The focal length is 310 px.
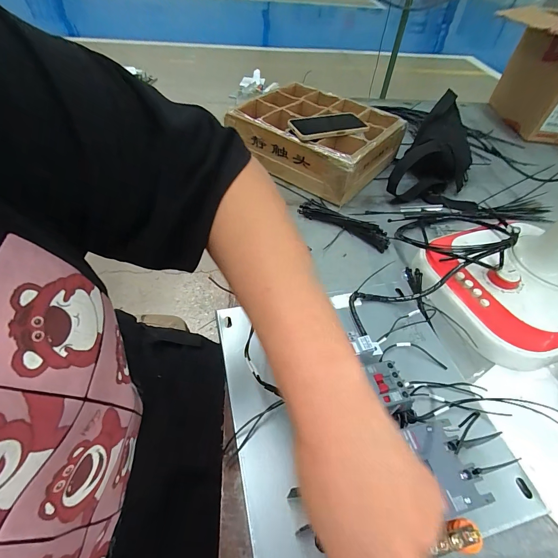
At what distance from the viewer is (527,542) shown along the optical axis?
0.318 metres

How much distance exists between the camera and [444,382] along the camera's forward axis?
41.3 cm

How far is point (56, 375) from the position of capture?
0.526 ft

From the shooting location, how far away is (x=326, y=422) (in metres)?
0.181

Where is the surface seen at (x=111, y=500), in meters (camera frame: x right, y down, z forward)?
(-0.120, 0.158, 0.223)

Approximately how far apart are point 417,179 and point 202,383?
637mm

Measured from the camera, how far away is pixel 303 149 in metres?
0.641

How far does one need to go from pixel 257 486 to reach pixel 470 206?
67.2cm

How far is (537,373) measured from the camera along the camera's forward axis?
0.448m

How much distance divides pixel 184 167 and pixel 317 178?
0.486 metres

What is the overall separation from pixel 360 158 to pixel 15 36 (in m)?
0.558

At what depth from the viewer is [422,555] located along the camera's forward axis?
0.166m

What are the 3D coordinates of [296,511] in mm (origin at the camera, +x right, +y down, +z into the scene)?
(18, 234, 315)

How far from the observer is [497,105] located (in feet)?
3.495

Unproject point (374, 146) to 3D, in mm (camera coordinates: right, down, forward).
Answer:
(198, -275, 648)

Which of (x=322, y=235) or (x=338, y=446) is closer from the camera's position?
(x=338, y=446)

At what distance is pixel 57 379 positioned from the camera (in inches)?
6.32

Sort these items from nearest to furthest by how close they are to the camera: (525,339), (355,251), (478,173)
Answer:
(525,339)
(355,251)
(478,173)

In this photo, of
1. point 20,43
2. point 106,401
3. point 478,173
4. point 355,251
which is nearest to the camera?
point 20,43

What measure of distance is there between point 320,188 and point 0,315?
23.98 inches

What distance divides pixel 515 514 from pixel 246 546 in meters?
0.277

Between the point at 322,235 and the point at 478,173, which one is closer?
the point at 322,235
